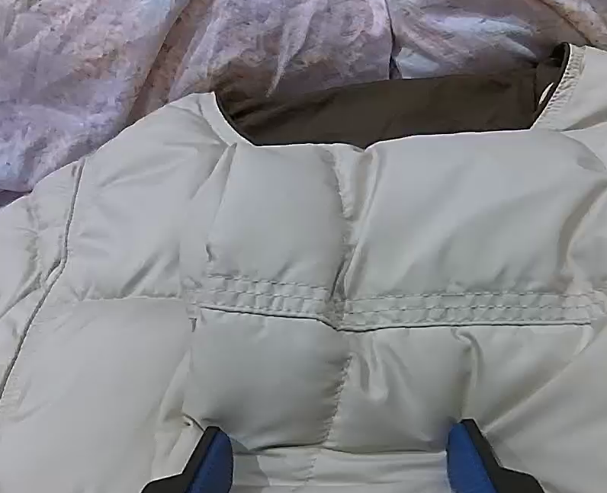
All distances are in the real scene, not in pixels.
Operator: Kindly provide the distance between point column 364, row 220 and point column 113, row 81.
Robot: 23.5 centimetres
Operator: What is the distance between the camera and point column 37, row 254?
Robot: 21.7 centimetres
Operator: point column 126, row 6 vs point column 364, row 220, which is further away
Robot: point column 126, row 6
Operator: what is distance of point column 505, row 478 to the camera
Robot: 7.9 centimetres
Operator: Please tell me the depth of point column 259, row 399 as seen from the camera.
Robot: 11.2 centimetres
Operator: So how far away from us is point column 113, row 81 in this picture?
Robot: 28.2 centimetres
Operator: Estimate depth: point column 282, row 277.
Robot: 12.0 centimetres
